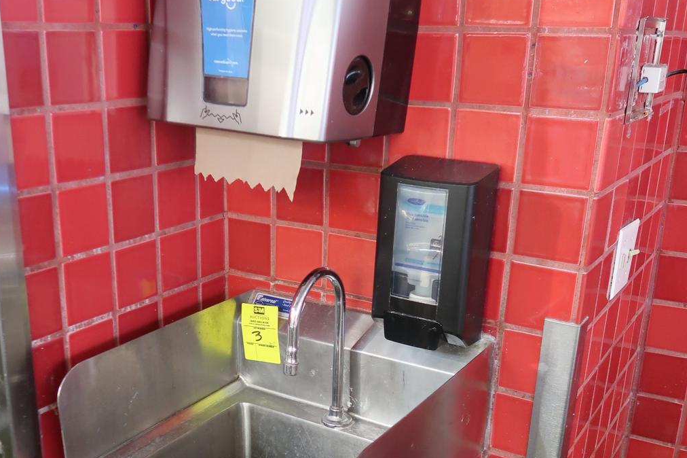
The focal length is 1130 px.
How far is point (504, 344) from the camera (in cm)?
150.7
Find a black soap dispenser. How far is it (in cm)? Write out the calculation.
Position in the image: (432, 250)
Edges: (423, 347), (441, 160)
Apparent span = sqrt((441 - 423)^2 + (347 - 160)^2) = 188 px
Actual span: about 24.0 cm
Depth = focal length * actual span / apparent span = 1130 * 24.0 / 188 = 144.3 cm
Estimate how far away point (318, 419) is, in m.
1.618
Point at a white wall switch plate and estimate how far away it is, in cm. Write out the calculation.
Position in the image: (624, 257)
Edges: (609, 300), (635, 219)
Apparent span = sqrt((635 - 609)^2 + (300 - 219)^2) = 85 px
Actual span: about 11.9 cm
Depth = focal length * actual span / apparent span = 1130 * 11.9 / 85 = 158.2 cm
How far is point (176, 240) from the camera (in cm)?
162.0
